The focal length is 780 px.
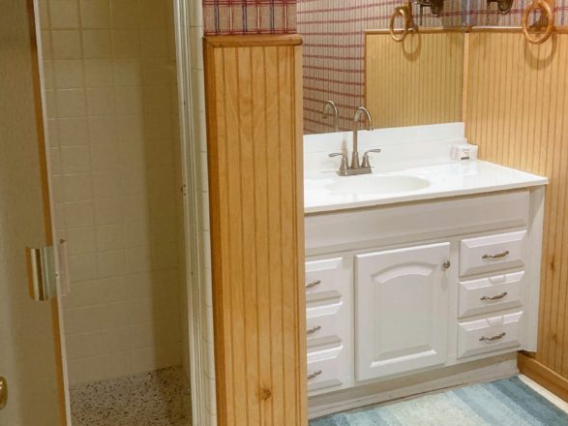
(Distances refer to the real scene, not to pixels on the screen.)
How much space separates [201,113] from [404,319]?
53.7 inches

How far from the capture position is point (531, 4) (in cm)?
298

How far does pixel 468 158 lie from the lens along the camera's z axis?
3448 millimetres

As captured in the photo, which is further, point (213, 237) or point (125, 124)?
point (125, 124)

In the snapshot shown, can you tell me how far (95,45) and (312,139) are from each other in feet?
3.09

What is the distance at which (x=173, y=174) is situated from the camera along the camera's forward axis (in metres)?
3.25

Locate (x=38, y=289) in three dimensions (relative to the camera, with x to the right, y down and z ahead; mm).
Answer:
(-401, 124, 1268)

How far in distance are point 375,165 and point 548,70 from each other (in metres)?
0.80

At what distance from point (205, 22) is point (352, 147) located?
1.38 m

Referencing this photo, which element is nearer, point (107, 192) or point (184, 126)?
point (184, 126)

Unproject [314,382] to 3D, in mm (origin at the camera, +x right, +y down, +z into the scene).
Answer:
(115, 631, 2888)

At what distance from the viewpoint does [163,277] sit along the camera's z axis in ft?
10.9

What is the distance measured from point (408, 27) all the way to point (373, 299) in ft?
3.91

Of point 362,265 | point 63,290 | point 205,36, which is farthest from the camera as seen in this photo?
point 362,265

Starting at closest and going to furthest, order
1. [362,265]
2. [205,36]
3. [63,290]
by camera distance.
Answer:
[63,290] → [205,36] → [362,265]

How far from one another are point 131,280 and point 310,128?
99 centimetres

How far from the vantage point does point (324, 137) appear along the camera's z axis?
10.6 ft

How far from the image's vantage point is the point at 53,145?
3.06 meters

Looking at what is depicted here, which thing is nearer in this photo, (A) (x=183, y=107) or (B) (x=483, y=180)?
(A) (x=183, y=107)

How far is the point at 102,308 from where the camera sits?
328 cm

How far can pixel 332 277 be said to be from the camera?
111 inches

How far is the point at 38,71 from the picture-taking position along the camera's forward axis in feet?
3.91

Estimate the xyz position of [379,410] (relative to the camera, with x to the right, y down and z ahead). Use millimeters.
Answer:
(378, 778, 3068)
